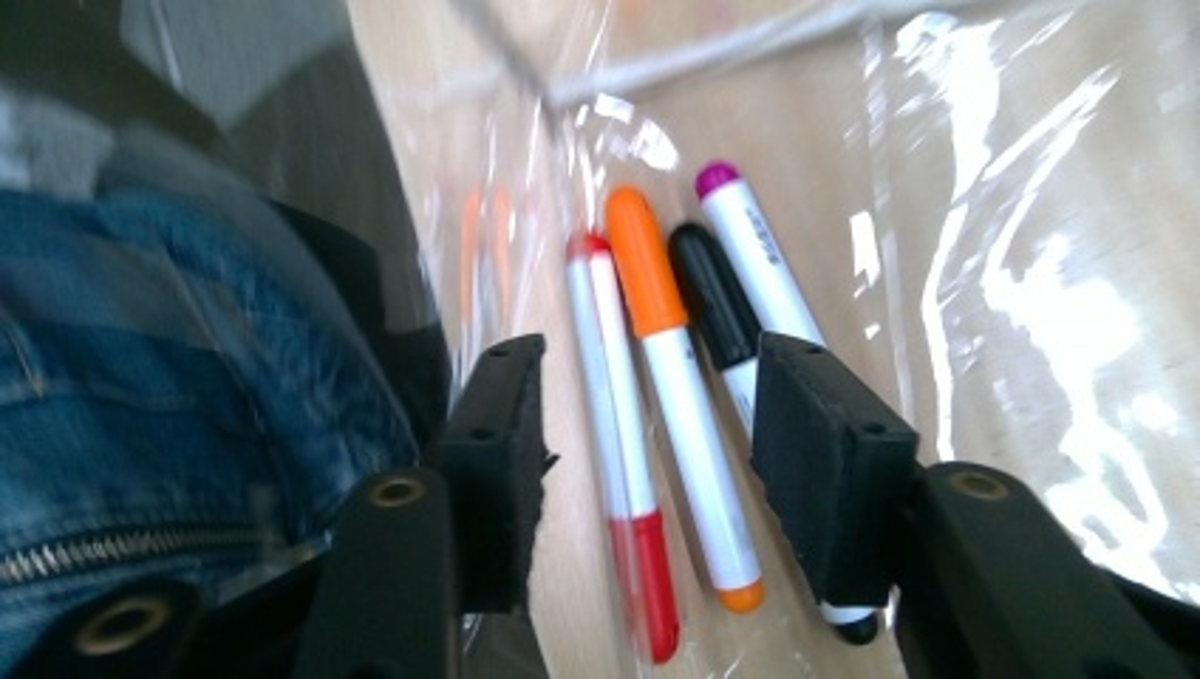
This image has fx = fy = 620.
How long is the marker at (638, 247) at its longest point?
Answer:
134mm
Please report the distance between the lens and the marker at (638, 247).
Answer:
188mm
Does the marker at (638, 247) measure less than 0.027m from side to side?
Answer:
Yes
